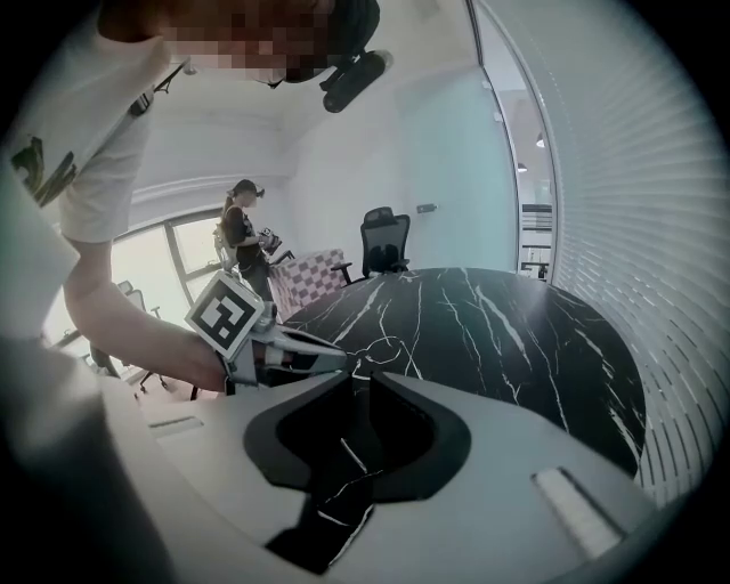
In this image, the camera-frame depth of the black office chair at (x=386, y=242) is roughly 1.58 meters.
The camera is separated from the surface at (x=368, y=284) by 0.66 meters.
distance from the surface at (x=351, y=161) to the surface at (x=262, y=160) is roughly 1.57 meters
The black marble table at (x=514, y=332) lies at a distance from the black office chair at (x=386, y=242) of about 1.43 meters.
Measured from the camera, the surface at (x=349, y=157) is 1.74 meters away.
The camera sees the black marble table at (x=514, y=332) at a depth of 0.25 meters.
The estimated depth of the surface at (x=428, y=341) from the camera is 0.30 meters.
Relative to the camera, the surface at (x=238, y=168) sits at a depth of 1.85 meters.
